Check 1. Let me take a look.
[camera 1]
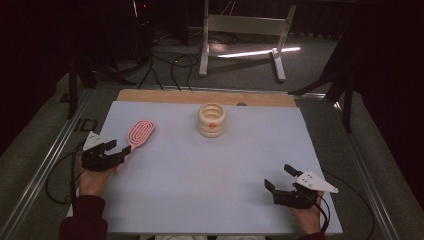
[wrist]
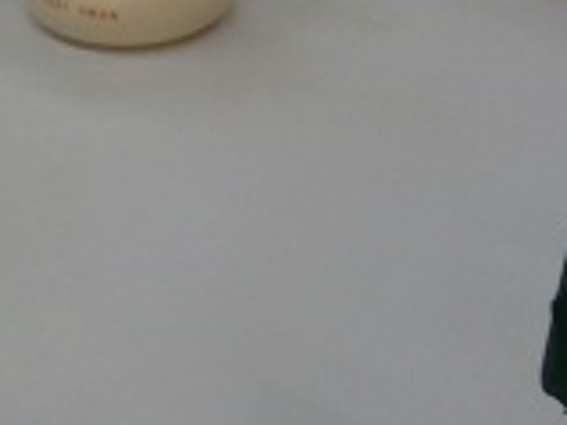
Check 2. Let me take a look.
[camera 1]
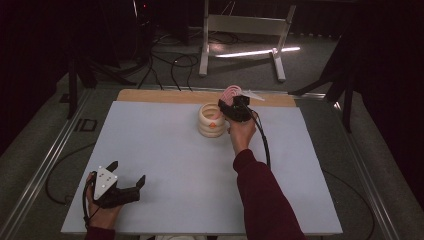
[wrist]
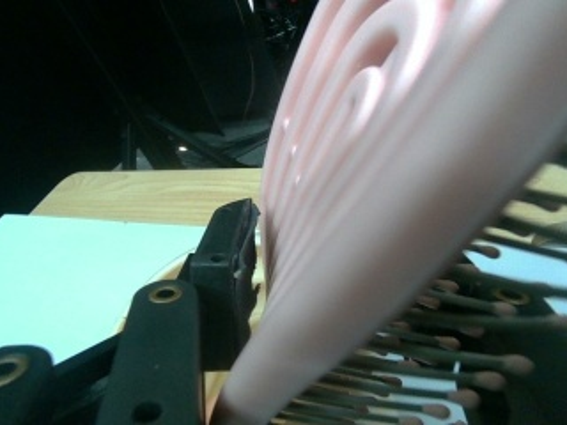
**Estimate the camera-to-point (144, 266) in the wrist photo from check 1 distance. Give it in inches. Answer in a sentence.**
Seen from the camera, point (144, 266) in the wrist photo from check 1 lies at a depth of 9.2 inches.

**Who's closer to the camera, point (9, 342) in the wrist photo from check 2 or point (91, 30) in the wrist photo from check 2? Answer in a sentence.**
Comparing how far point (9, 342) in the wrist photo from check 2 and point (91, 30) in the wrist photo from check 2 are from the camera, the nearer is point (9, 342) in the wrist photo from check 2.

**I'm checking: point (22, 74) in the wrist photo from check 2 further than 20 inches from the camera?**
Yes

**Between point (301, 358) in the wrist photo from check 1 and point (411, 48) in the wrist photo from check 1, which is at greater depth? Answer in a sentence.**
Of point (301, 358) in the wrist photo from check 1 and point (411, 48) in the wrist photo from check 1, the camera is farther from point (411, 48) in the wrist photo from check 1.

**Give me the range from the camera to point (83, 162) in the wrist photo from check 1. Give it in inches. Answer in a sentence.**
Point (83, 162) in the wrist photo from check 1 sits 10.7 inches from the camera.

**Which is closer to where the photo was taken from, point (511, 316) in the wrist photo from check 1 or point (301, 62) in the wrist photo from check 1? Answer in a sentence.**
Measured from the camera, the closer of point (511, 316) in the wrist photo from check 1 and point (301, 62) in the wrist photo from check 1 is point (511, 316) in the wrist photo from check 1.

